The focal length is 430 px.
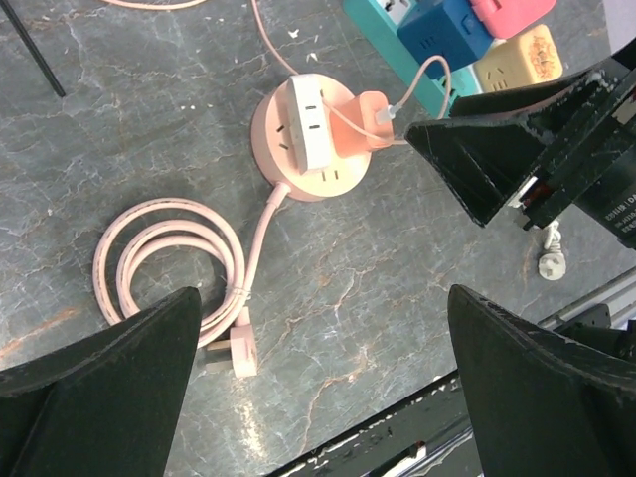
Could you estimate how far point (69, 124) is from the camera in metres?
0.281

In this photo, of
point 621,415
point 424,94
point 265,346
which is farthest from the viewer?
point 424,94

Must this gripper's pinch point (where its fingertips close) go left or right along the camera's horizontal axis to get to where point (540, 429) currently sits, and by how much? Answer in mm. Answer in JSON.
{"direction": "right", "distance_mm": 43}

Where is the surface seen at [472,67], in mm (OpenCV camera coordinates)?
(164, -182, 451)

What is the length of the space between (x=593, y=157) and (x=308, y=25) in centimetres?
27.3

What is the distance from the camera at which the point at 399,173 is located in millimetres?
427

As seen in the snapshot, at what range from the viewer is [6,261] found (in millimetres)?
260

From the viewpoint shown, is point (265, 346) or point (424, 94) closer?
point (265, 346)

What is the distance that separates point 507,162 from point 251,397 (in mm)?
249

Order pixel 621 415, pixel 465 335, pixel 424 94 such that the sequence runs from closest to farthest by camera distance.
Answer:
pixel 621 415 → pixel 465 335 → pixel 424 94

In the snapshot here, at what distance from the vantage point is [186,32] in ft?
1.062

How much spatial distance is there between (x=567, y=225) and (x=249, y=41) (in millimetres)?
485

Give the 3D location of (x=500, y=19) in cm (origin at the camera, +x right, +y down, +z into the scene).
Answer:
(15.1, -18.2, 35.1)

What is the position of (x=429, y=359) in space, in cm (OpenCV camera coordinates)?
(11.4, 12.3, 43.5)

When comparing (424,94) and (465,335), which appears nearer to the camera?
(465,335)

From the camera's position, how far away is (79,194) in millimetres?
282

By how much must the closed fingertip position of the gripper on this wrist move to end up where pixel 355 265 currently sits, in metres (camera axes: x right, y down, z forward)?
(0.033, 0.006, 0.243)

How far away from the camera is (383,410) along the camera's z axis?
1.320 ft

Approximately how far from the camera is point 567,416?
0.073 m

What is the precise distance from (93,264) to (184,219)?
0.067 metres

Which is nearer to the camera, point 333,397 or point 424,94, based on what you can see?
point 333,397

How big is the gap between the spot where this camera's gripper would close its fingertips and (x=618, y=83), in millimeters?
155

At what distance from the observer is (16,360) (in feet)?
0.852

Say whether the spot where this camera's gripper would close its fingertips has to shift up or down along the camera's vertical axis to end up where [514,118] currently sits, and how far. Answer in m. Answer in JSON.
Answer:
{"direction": "up", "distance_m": 0.081}

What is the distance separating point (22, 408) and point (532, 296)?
566 mm

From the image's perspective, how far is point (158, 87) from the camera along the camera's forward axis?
0.311 metres

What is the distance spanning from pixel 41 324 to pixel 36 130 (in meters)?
0.121
